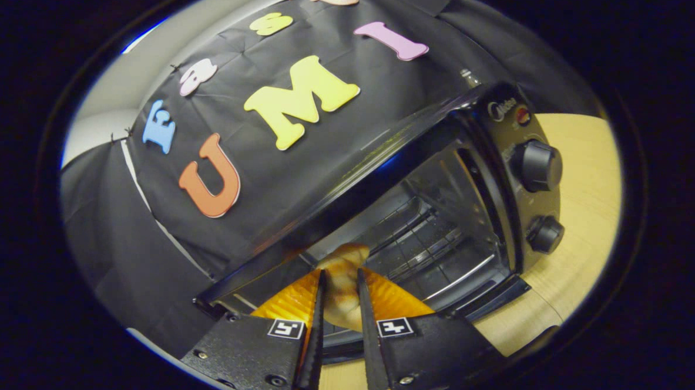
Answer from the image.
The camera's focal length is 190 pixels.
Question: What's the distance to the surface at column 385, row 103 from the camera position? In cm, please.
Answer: approx. 55.4 centimetres

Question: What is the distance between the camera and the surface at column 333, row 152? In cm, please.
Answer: approx. 59.0 centimetres

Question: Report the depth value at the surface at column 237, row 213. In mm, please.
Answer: approx. 624 millimetres

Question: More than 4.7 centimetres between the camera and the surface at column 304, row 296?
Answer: yes

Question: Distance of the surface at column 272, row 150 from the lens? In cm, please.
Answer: approx. 59.0 centimetres

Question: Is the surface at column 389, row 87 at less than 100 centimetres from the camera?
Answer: yes

